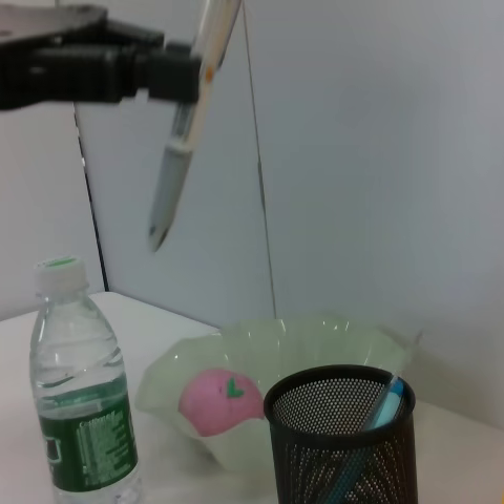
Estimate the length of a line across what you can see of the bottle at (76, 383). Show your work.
Actual size ≈ 5.9 cm
Edges: (32, 391), (125, 376)
Size in pixels = sqrt((125 - 32)^2 + (391 - 376)^2) = 94 px
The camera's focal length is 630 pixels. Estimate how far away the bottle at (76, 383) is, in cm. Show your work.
Distance from the camera = focal length * actual size / size in pixels = 630 * 5.9 / 94 = 39.5 cm
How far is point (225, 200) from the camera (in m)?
0.70
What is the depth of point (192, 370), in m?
0.57
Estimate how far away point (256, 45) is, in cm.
60.3
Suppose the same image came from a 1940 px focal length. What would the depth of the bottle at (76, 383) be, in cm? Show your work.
Distance from the camera = focal length * actual size / size in pixels = 1940 * 5.9 / 94 = 121.8 cm
